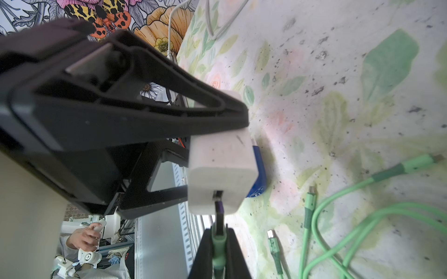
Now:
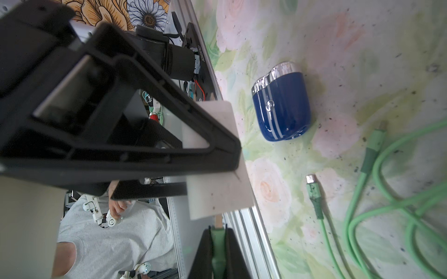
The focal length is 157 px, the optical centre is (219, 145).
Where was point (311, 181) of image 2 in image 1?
[271, 235]
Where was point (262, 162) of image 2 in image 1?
[233, 217]
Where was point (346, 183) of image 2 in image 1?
[296, 237]
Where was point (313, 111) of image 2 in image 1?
[269, 175]
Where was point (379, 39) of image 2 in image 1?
[302, 131]
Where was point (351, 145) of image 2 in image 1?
[296, 204]
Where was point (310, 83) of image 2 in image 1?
[265, 153]
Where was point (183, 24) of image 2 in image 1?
[174, 95]
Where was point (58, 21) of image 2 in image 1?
moved
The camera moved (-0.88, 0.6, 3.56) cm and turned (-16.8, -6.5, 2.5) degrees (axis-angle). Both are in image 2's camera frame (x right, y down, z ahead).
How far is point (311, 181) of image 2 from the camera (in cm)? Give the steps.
In image 1: (271, 235)
Lens distortion: small, but non-square pixels can throw off triangulation
Depth ≈ 16.4 cm
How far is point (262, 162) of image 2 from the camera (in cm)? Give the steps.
In image 1: (233, 217)
Lens distortion: small, but non-square pixels can throw off triangulation
Depth ≈ 22.2 cm
